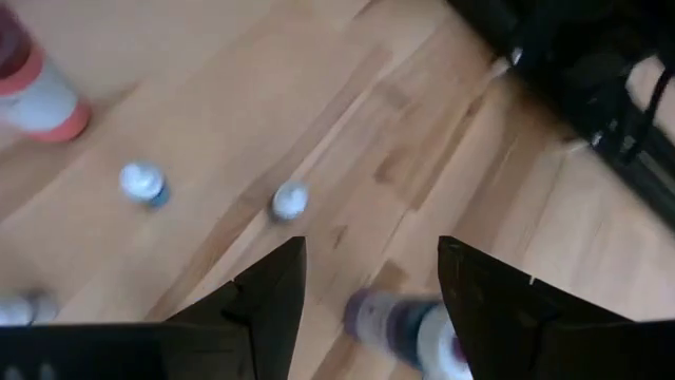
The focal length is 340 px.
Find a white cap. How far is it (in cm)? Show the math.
Pixel: (141, 177)
Edges: (120, 181), (162, 181)
Size in the image = 162 - 120 = 42 px
Actual size ≈ 1.9 cm
Depth = focal length × actual size / size in the image = 340 × 1.9 / 42 = 15.4 cm
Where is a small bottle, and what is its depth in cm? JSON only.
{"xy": [43, 109], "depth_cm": 15.0}
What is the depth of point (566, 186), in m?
0.31
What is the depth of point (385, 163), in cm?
25.1
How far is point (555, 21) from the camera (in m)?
0.29
